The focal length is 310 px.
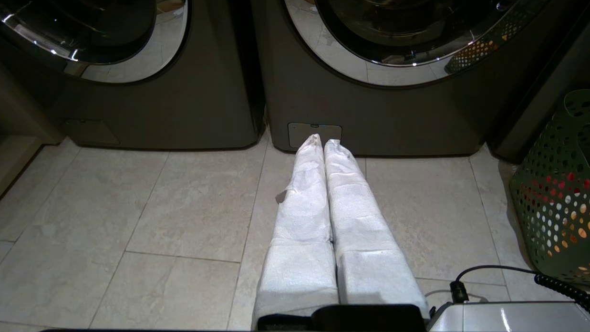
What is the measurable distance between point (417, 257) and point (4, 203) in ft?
4.117

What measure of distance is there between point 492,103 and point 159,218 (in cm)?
98.4

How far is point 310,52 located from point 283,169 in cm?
39.7

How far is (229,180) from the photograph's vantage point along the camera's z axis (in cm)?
98.7

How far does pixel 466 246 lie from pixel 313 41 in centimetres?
65.6

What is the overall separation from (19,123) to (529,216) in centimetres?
155.7

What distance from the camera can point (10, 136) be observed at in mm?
1076

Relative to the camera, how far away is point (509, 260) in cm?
78.9

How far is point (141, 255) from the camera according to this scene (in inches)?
33.10

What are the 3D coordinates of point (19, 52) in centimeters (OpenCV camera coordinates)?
(-71.3, -29.2, 79.6)

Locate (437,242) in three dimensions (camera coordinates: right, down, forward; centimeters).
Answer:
(38.1, 20.5, 82.9)

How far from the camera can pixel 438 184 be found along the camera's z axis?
94.3 cm

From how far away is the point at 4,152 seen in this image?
3.413ft

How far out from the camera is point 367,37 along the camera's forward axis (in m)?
0.727

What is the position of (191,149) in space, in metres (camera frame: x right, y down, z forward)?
(-0.348, -0.059, 1.043)

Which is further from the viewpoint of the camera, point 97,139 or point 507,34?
point 97,139

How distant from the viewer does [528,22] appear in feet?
2.136

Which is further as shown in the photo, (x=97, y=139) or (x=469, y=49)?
(x=97, y=139)

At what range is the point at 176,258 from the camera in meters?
0.833

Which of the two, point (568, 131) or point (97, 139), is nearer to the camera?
point (568, 131)

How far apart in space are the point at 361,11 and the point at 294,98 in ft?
0.884
